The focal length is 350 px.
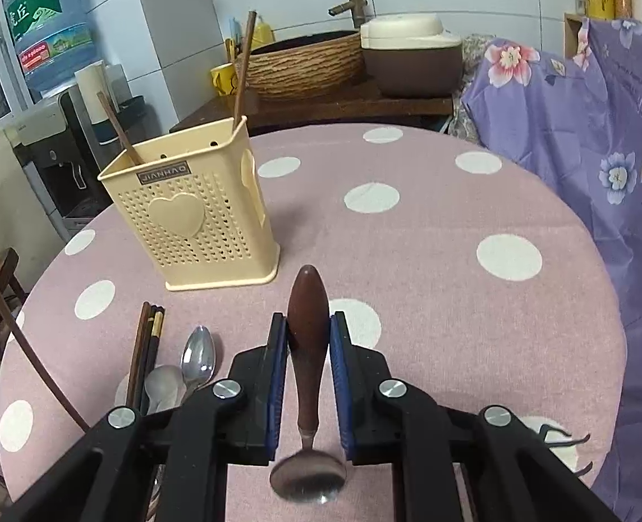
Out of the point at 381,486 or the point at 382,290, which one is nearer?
the point at 381,486

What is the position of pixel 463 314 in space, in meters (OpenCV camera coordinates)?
(0.123, 0.048, 0.280)

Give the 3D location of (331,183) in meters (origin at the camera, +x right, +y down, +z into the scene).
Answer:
(0.016, -0.109, 0.481)

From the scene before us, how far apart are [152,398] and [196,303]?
0.117m

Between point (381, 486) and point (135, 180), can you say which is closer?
point (381, 486)

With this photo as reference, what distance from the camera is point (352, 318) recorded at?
0.303 meters

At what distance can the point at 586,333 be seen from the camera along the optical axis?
0.754 feet

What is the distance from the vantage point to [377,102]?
731 mm

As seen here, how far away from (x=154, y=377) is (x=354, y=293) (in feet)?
0.670

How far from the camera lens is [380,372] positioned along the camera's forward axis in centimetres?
9.2

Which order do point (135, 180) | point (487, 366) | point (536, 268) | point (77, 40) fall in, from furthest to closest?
point (77, 40), point (536, 268), point (135, 180), point (487, 366)

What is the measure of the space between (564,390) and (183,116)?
1.142 m

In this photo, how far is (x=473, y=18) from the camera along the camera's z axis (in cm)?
86.4

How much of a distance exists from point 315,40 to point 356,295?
979mm

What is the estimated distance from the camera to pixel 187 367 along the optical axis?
0.276 m

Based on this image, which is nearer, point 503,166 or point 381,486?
point 381,486

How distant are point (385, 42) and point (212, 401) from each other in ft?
2.460

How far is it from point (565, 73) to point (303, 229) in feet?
2.343

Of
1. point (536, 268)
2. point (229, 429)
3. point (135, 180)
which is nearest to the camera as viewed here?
point (229, 429)

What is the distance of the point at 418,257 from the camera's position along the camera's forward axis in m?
0.343

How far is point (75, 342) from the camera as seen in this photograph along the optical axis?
0.330m

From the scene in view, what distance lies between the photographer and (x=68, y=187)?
929 mm

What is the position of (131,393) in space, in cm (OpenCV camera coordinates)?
(-17.3, 12.6, 26.8)
